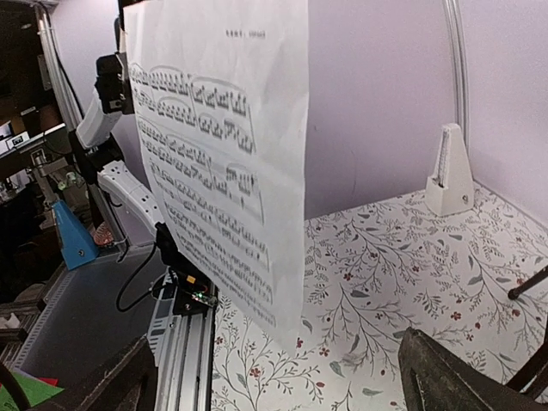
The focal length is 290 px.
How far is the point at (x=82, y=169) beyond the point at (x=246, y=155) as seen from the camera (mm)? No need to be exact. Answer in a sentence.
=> My estimate is 401 mm.
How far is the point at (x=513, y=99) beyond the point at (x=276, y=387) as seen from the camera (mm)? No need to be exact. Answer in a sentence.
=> My estimate is 143 mm.
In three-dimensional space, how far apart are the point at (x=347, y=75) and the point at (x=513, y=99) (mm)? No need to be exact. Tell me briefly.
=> 413 mm or so.
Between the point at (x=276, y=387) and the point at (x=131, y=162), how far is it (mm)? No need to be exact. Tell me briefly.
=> Around 598 mm, point to point.
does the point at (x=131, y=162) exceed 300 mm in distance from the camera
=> yes
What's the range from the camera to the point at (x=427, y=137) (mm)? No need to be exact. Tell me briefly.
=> Around 730 mm.
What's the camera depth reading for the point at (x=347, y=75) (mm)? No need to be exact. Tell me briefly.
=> Approximately 644 mm.
